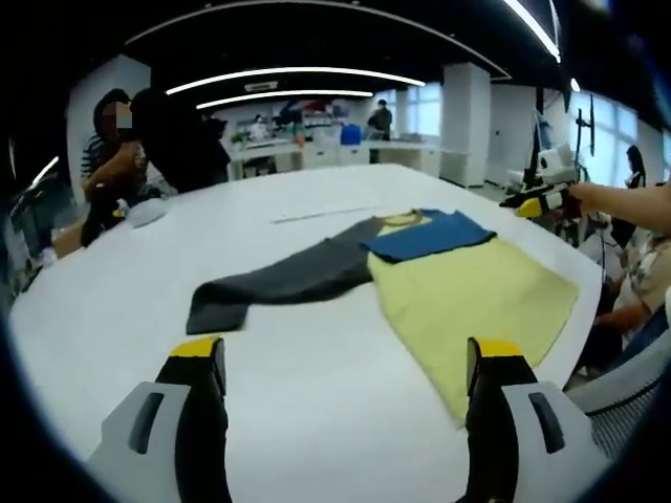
> ok so the garment @ 419,278 and the white bench @ 315,419, which one is further away from the camera in this shot
garment
> ok so the spot at pixel 481,117 and the spot at pixel 427,200, which one is further away from the camera in this shot
spot at pixel 481,117
> ok so the spot at pixel 231,77 and the spot at pixel 485,330, which one is further away from the camera in this shot
spot at pixel 231,77
> ok so the spot at pixel 479,331 and the spot at pixel 212,217, which one is further away from the camera in this shot
spot at pixel 212,217
> Camera-to-spot at pixel 280,325 range? Give it in centimeters.
25.5
> Let me check the distance from the white bench @ 315,419 to the garment @ 419,278. Give it in centimeters.
25.3
